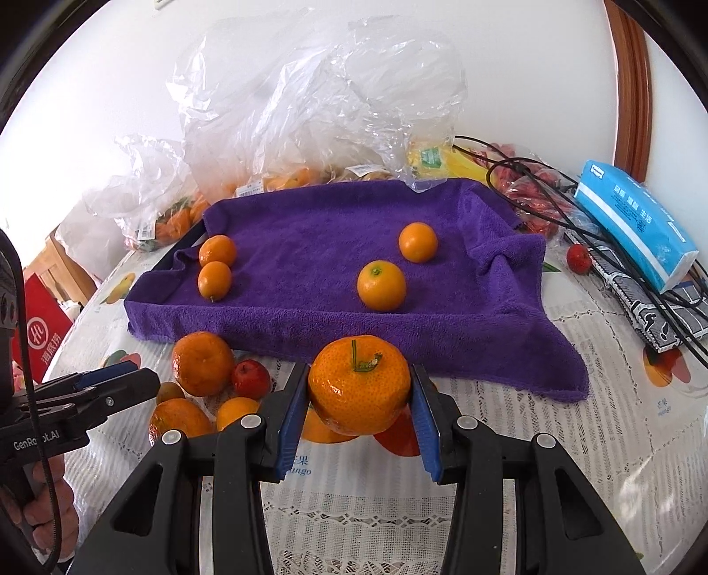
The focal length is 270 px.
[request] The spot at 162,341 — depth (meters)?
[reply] It's roughly 0.185 m from the lens.
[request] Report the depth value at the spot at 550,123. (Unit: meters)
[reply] Around 0.299 m.
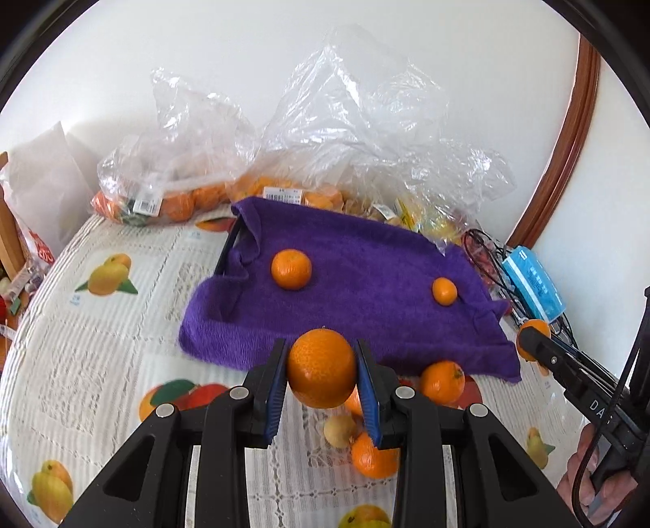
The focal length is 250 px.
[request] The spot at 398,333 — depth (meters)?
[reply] It's roughly 0.250 m from the lens.
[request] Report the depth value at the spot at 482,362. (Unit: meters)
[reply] Around 0.222 m.
